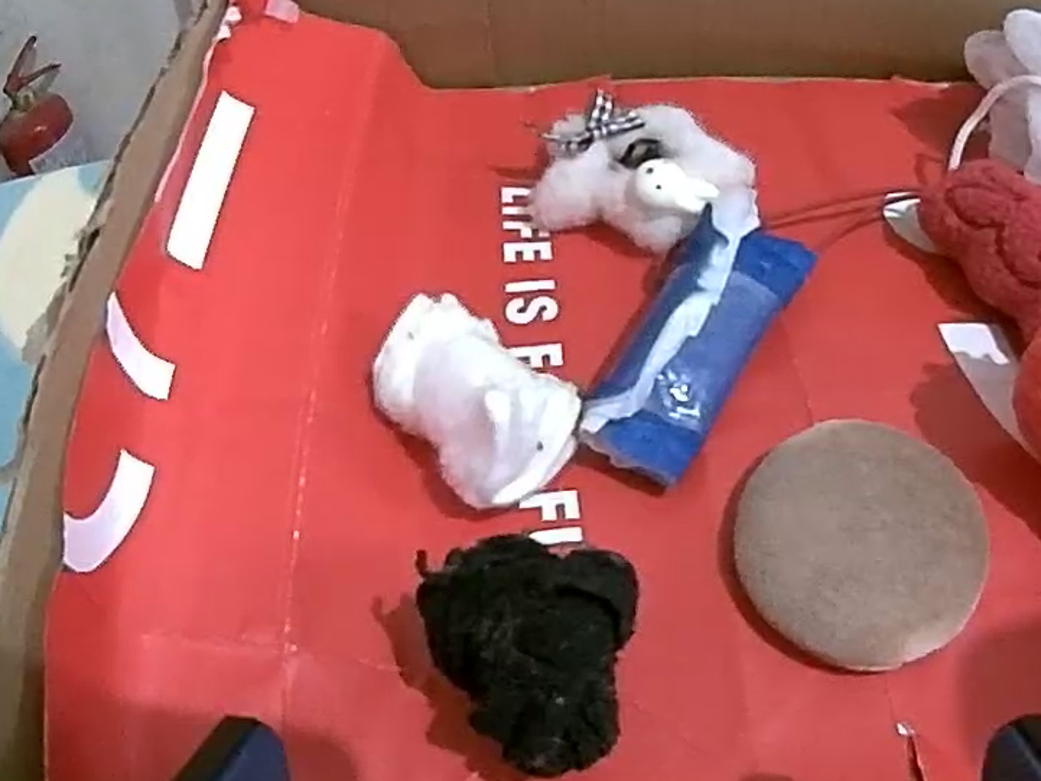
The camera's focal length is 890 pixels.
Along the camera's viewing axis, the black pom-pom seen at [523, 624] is 14 centimetres out.
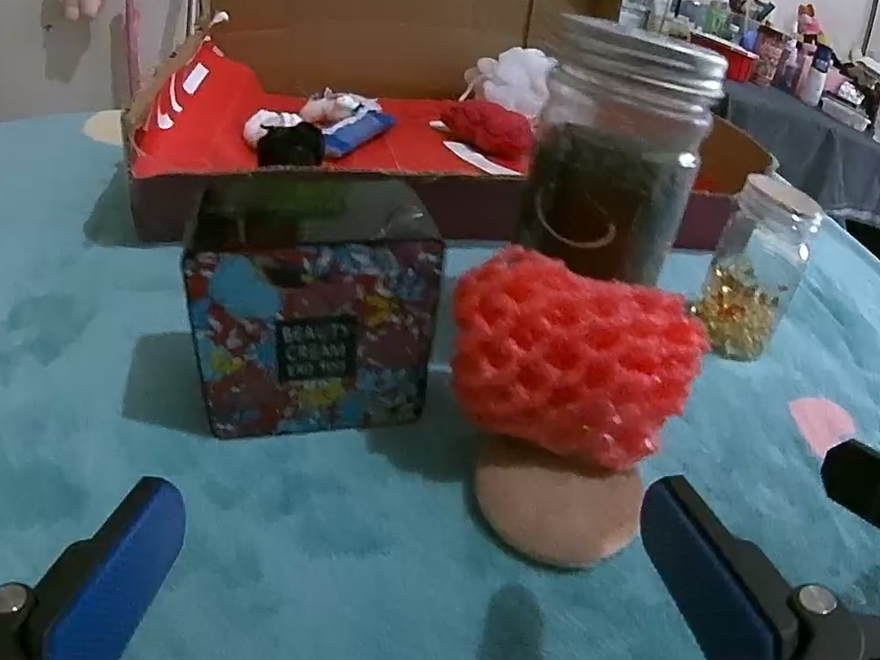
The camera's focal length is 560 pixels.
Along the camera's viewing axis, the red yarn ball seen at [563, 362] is 14 centimetres out.
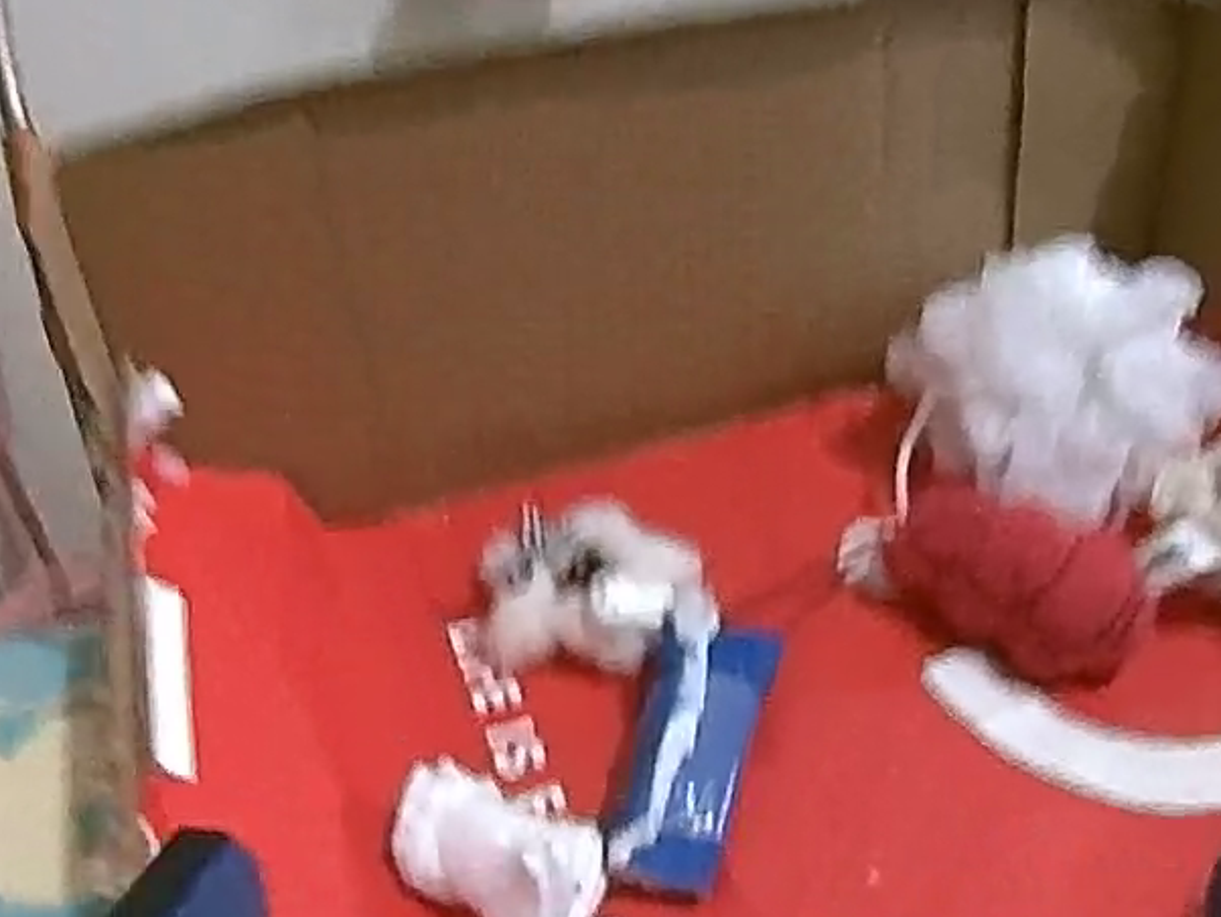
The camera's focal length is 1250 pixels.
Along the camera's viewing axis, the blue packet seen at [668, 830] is 27 centimetres out.
